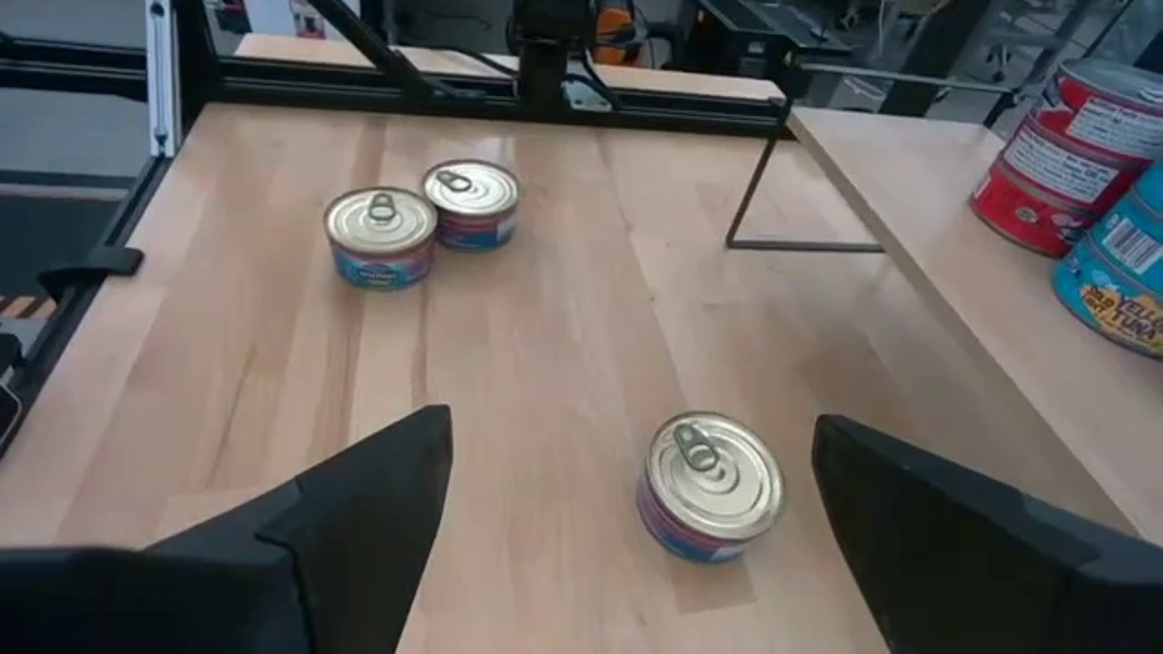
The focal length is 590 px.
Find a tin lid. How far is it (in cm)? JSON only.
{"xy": [382, 218], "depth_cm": 46.5}
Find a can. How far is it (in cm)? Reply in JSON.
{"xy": [713, 480], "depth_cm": 34.7}
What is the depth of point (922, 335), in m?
0.54
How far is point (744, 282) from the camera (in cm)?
55.1
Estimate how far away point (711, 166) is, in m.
0.70
